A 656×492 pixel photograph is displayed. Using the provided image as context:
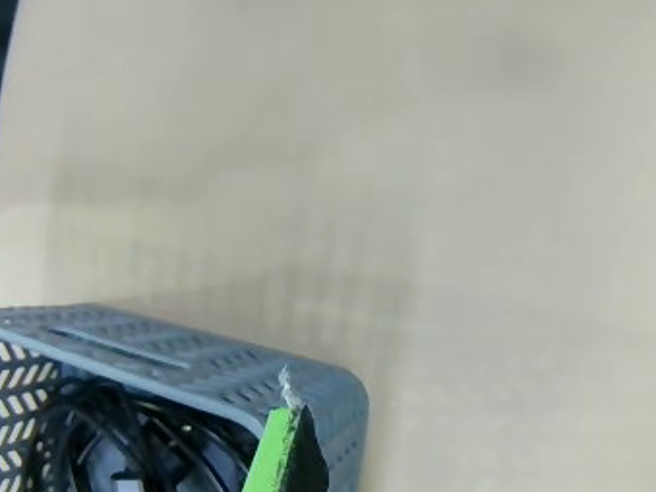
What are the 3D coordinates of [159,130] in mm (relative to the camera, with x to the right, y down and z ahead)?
(-99, -66, 399)

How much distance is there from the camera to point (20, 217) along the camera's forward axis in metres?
0.443

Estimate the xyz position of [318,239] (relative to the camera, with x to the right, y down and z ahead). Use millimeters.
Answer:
(-5, -3, 364)

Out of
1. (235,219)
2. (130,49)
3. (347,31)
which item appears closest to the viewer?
(347,31)

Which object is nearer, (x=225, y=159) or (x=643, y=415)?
(x=643, y=415)

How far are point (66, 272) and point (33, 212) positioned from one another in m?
0.049

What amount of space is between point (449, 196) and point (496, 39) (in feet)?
0.266

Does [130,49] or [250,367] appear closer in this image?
[250,367]

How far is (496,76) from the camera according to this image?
1.077 feet

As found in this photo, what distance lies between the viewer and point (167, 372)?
285mm

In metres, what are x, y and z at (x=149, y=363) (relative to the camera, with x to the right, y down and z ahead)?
(-0.079, 0.051, 0.301)

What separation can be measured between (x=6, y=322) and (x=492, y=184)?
9.41 inches

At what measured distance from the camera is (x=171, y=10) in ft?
1.297

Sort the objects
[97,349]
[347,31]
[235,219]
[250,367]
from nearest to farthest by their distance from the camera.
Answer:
[97,349] < [250,367] < [347,31] < [235,219]

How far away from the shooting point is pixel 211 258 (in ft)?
1.270

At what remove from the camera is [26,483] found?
401 millimetres

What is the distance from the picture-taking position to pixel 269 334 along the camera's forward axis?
376 millimetres

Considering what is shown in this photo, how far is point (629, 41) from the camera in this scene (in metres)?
0.304

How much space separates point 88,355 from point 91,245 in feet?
0.503

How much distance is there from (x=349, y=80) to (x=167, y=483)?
0.236 m

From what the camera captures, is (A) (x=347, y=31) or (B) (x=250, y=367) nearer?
(B) (x=250, y=367)

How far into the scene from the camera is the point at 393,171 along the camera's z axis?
13.71 inches

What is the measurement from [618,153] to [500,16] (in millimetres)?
89
